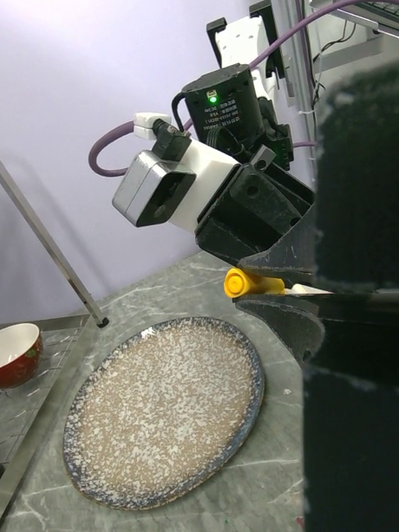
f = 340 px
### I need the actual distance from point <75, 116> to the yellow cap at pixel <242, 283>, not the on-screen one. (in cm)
64.4 centimetres.

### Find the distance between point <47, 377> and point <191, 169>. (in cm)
47.9 centimetres.

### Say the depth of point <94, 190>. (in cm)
70.6 centimetres.

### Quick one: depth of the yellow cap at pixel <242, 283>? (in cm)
12.9 centimetres.

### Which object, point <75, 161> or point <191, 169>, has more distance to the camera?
Point <75, 161>.

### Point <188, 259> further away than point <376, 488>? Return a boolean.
True

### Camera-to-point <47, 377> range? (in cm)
55.3 centimetres.

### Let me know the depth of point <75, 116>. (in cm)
64.6 centimetres.

